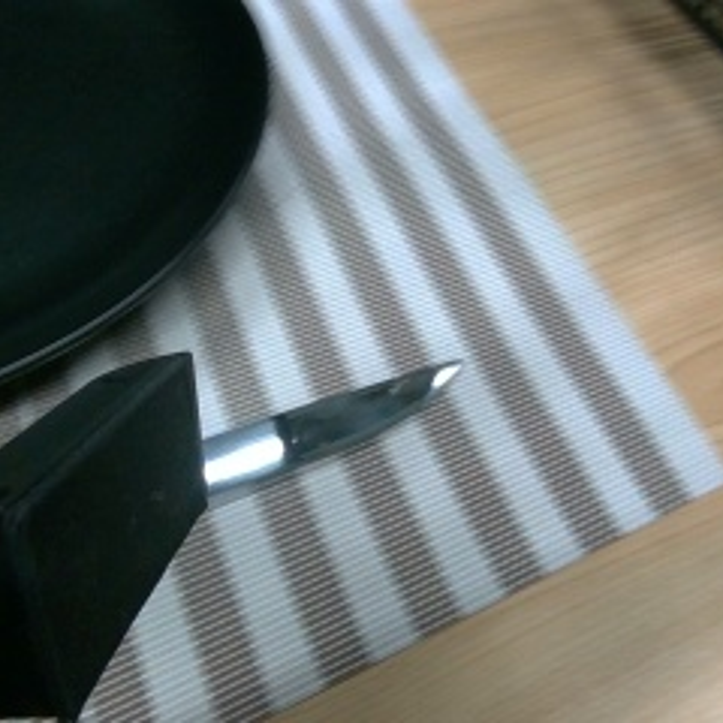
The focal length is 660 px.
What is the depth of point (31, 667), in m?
0.060
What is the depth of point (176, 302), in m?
0.184
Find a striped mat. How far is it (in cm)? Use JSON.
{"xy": [435, 284], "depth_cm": 19.7}
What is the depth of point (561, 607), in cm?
15.5
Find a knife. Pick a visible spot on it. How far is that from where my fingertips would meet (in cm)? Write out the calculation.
Where the fingertips would meet: pixel (495, 405), depth ≈ 11.4 cm
Knife: pixel (329, 417), depth ≈ 16.8 cm
Forward = object depth - fingertip depth = 16.8 - 11.4 = 5.4 cm
Right of the fingertips ≈ -3.8 cm
Down from the fingertips ≈ 0.7 cm
Total distance = √(forward² + right² + down²) = √(5.4² + (-3.8)² + 0.7²) = 6.6 cm
